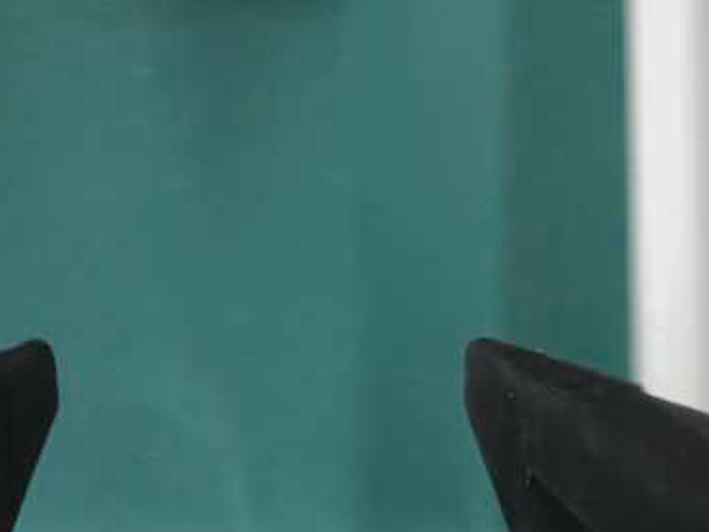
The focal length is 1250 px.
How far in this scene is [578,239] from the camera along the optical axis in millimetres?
254

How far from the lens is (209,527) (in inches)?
9.37

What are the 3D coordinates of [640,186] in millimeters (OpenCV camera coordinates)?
(48, -13, 216)

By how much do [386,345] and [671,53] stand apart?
0.249 ft

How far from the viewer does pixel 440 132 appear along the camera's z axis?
0.253m

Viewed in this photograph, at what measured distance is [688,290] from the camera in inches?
8.36

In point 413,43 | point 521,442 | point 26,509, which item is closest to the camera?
point 521,442

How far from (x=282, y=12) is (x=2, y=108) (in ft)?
0.192

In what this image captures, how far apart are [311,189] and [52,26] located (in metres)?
0.060

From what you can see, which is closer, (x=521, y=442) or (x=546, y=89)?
(x=521, y=442)

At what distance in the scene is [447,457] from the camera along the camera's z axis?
9.67 inches

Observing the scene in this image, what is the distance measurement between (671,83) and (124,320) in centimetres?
10.9

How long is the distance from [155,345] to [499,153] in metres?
0.079

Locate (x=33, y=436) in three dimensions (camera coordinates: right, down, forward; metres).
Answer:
(-0.038, 0.020, 0.145)

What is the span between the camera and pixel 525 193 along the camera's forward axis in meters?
0.254

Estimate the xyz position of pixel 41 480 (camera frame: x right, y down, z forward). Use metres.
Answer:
(-0.060, 0.041, 0.235)

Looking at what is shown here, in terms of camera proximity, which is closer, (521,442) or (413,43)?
(521,442)

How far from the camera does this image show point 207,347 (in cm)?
24.2

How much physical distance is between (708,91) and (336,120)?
0.248 feet

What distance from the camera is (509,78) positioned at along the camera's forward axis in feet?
0.840

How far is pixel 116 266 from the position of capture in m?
0.242

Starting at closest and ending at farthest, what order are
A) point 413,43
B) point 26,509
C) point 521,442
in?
1. point 521,442
2. point 26,509
3. point 413,43

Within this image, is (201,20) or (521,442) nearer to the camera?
(521,442)
